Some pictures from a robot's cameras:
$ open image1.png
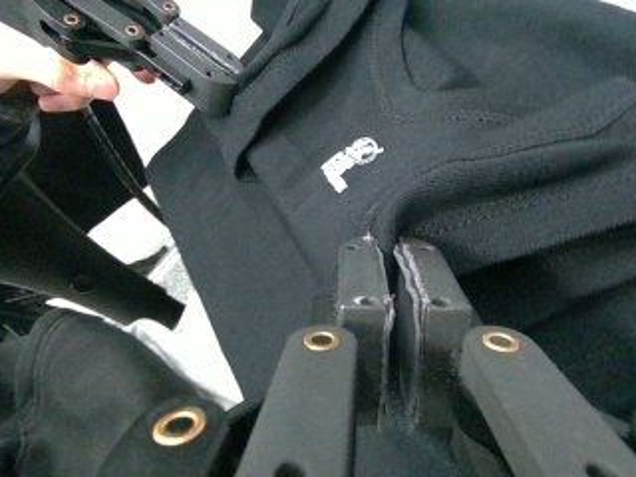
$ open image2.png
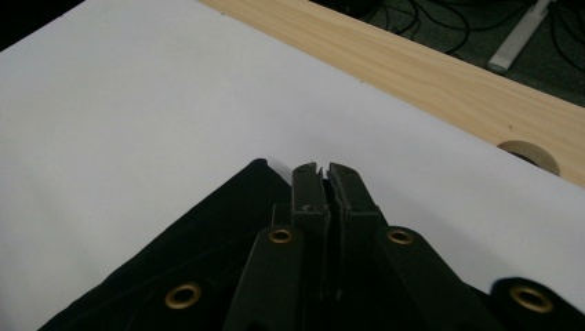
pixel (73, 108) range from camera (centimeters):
31.5
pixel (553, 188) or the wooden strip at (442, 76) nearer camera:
pixel (553, 188)
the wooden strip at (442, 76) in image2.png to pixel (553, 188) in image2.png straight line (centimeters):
14.4
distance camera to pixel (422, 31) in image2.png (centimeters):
131.1
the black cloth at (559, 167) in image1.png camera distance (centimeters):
9.9
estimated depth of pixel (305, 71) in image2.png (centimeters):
29.7
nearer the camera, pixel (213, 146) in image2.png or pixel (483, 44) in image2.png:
pixel (213, 146) in image2.png
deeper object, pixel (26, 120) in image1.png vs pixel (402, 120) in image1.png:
pixel (26, 120) in image1.png
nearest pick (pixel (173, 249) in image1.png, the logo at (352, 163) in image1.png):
logo at (352, 163) in image1.png
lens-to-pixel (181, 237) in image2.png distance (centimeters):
22.2
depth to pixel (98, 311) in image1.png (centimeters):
46.9
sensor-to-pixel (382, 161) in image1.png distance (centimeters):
16.2
